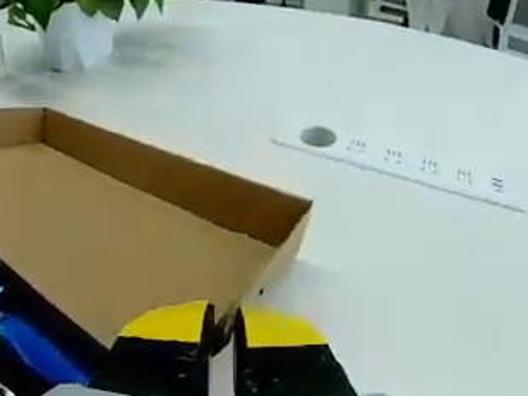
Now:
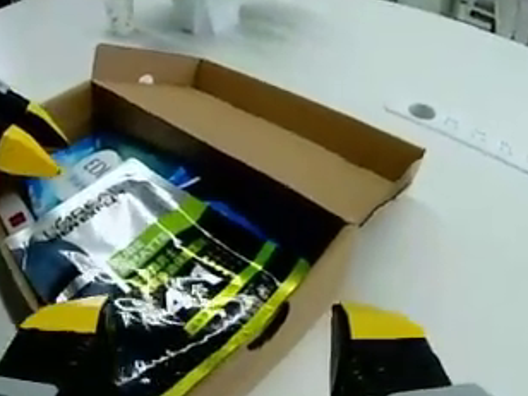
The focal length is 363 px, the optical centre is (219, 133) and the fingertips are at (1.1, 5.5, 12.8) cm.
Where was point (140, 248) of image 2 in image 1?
out of view
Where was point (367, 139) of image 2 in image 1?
[240, 196]
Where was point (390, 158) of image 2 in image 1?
[269, 217]
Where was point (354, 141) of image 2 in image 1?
[223, 199]
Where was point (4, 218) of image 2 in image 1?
out of view
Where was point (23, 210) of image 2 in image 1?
out of view
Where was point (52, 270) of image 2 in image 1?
out of view
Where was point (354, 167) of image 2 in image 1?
[224, 232]
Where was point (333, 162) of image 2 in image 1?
[198, 228]
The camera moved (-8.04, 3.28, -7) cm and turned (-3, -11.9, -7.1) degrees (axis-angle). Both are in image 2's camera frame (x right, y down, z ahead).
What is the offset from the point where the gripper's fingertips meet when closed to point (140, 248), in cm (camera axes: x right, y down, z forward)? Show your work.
In image 1: out of view, so can't triangulate
Depth by eye ≈ 20.3 cm
Right of the camera ≈ -4.6 cm
Down from the camera ≈ 6.8 cm
From the fingertips = (right, down, depth) - fingertips = (-4.6, 6.8, 20.3) - (1.1, 5.5, 12.8) = (-5.7, 1.3, 7.5) cm
Is that point where the fingertips would close? no
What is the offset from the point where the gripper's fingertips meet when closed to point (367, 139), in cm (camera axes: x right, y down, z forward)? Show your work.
In image 1: (240, 196)
Lens distortion: too large to triangulate
Depth by eye ≈ 32.6 cm
Right of the camera ≈ 14.1 cm
Down from the camera ≈ 0.5 cm
From the fingertips = (right, down, depth) - fingertips = (14.1, 0.5, 32.6) - (1.1, 5.5, 12.8) = (13.0, -5.0, 19.8) cm
Is that point where the fingertips would close? no
